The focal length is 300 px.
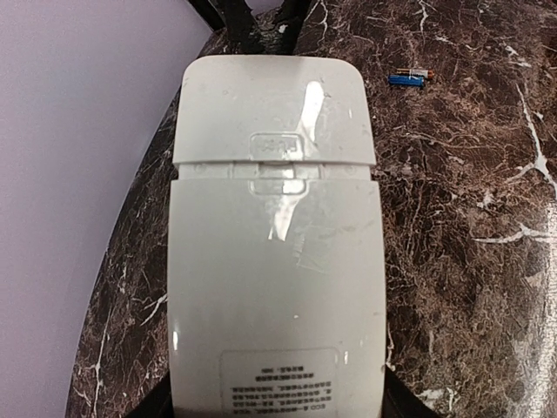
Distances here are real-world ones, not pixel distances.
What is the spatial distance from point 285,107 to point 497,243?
0.706 ft

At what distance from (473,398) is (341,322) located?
190 mm

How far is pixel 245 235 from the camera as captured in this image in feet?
0.228

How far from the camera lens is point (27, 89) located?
352 millimetres

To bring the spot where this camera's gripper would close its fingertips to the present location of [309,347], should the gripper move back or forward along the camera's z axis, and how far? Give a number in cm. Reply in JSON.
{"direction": "back", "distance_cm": 2.8}

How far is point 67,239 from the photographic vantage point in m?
0.435

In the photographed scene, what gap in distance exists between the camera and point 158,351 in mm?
314

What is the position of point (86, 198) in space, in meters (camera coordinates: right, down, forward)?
(-0.331, -0.021, 0.465)

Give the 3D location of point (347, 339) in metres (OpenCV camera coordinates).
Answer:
(0.018, 0.031, 0.066)

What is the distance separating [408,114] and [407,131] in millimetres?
22

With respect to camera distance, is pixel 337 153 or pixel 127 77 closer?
pixel 337 153

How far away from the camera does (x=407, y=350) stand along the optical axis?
0.194 metres

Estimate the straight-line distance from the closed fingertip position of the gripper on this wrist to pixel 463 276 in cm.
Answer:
17.9

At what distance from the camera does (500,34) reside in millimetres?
250

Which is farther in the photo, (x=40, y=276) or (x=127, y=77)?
(x=127, y=77)

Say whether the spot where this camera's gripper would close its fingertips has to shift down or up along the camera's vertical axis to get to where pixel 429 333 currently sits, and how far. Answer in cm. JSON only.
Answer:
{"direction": "down", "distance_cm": 4.0}

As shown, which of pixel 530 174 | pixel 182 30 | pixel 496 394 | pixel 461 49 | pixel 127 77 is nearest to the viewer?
pixel 496 394

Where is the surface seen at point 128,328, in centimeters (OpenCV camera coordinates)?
(-19.7, 16.4, 35.8)

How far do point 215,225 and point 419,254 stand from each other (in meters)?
0.205

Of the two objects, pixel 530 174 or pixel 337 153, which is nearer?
pixel 337 153

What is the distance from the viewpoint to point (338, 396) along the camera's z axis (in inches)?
2.46

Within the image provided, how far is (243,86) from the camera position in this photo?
0.078 metres

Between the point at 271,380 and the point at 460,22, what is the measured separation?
44.7cm

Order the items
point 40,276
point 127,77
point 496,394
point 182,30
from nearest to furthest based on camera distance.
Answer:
point 496,394
point 40,276
point 127,77
point 182,30

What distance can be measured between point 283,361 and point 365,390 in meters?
0.023

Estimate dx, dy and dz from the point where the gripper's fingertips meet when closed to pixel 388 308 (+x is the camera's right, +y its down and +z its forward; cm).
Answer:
(9.1, 2.4, 12.4)

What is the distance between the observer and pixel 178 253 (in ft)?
0.223
